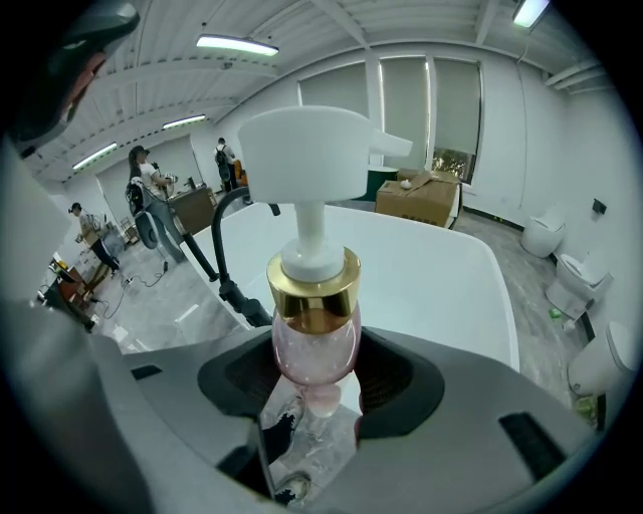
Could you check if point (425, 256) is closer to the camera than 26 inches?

yep

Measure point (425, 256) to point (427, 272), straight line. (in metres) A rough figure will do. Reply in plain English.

distance from point (425, 256) to point (427, 272) is roughly 0.06 metres

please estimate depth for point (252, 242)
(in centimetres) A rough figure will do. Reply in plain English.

In this image, the depth of point (252, 242) is roughly 101 centimetres.

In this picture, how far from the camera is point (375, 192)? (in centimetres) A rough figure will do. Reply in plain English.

The distance from the camera to point (375, 192) is 213 centimetres.

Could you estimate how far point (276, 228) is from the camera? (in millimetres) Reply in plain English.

Point (276, 228) sits 1128 millimetres from the camera.

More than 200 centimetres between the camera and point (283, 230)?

nope

